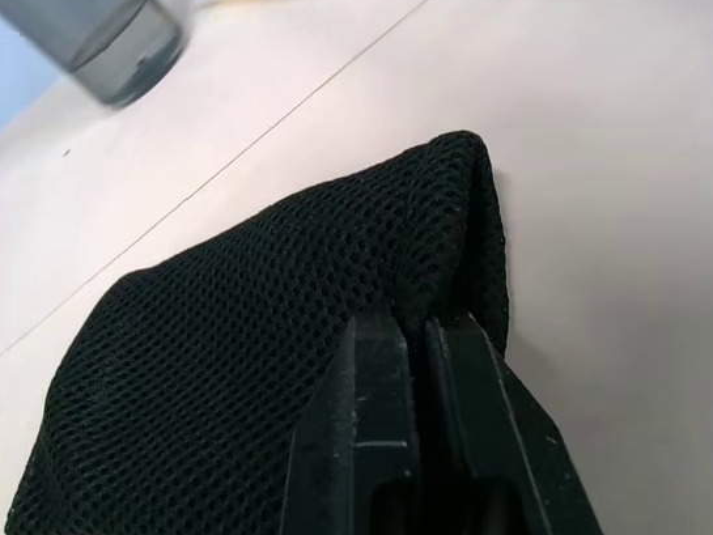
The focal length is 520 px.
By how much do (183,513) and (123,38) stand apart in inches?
12.74

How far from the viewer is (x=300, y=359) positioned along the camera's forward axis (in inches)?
4.57

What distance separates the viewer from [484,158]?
12.5cm

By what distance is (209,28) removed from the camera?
377 millimetres

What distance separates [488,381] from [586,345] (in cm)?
4.6

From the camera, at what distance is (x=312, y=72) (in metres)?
0.254

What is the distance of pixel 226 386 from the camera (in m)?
0.130

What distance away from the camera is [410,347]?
78mm

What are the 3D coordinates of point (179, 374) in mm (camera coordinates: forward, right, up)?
(143, -49, -30)

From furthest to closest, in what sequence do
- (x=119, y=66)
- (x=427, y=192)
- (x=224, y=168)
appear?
(x=119, y=66), (x=224, y=168), (x=427, y=192)

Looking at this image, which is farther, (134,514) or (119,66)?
(119,66)

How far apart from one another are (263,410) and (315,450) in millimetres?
60

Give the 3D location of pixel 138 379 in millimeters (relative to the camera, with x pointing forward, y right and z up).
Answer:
(152, -65, -33)

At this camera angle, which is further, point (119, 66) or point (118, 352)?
point (119, 66)

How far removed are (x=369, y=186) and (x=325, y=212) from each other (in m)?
0.013

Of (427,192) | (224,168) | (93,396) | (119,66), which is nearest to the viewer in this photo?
(427,192)

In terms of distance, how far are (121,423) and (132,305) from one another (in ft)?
0.140

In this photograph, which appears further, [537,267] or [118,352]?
[118,352]

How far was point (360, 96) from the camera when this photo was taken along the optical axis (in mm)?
220

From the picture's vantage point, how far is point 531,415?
6.4 centimetres

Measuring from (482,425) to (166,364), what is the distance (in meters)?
0.113

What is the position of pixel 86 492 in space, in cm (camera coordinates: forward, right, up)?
(13.7, -7.3, -6.1)

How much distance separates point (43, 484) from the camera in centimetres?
15.2
